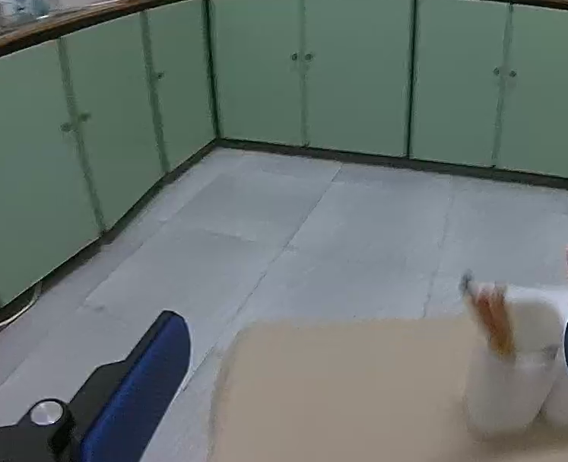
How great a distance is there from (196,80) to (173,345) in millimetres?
2069

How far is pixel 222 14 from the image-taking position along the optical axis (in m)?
1.935

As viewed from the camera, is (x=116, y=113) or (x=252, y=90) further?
(x=252, y=90)

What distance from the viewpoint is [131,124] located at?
168.0 cm

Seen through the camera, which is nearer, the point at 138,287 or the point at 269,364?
the point at 269,364

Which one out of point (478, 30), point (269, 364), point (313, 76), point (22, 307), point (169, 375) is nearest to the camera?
point (169, 375)

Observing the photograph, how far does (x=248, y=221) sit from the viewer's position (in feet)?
5.654

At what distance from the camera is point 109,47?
1.473 meters

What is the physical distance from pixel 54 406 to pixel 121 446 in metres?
0.017

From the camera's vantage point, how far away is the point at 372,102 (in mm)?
1872

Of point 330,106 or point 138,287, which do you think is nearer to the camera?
point 138,287

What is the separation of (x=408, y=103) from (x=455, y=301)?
91.2 cm

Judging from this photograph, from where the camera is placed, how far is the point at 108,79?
4.934 feet

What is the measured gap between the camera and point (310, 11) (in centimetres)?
176.8

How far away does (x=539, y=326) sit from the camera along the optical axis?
350 mm

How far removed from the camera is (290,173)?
2.032 metres

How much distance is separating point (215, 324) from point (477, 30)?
1383 millimetres

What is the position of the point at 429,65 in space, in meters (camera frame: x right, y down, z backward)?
(0.559, -0.650, -1.686)

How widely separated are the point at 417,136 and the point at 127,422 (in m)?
1.925

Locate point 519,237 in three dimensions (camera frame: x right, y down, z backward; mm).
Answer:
(817, 35, -1485)

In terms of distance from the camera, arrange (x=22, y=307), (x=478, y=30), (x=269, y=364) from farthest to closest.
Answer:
(x=478, y=30) → (x=22, y=307) → (x=269, y=364)

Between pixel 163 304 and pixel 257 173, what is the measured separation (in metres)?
0.856

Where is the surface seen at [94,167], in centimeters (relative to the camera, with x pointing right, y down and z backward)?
(-66.9, -20.0, -152.8)
